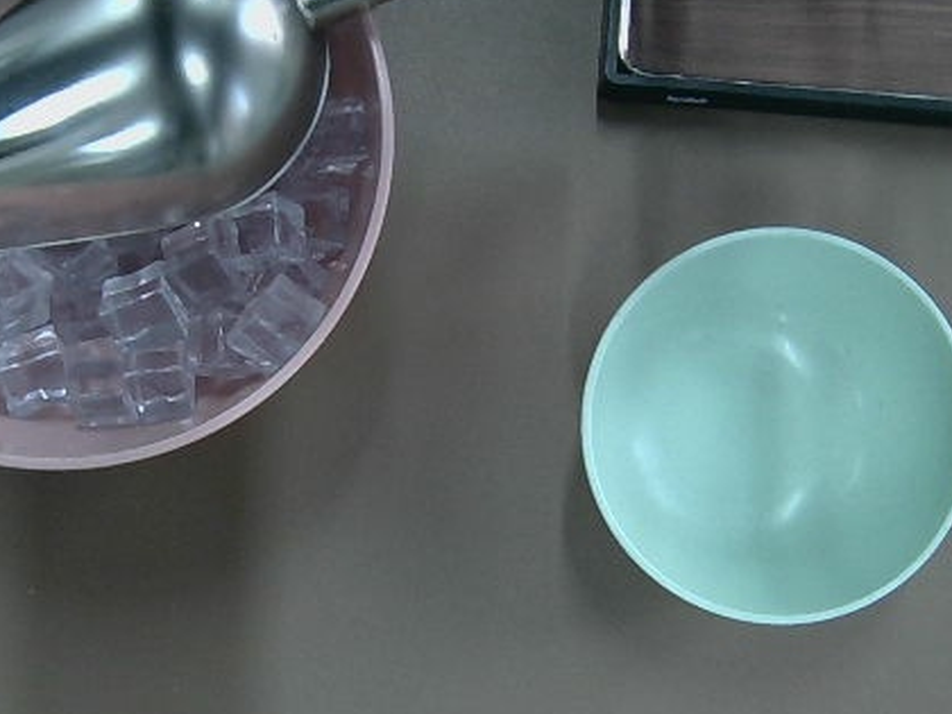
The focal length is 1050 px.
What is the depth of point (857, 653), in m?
0.413
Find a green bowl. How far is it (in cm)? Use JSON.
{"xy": [780, 395], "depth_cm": 40.5}
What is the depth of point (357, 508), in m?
0.408
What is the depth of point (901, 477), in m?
0.379
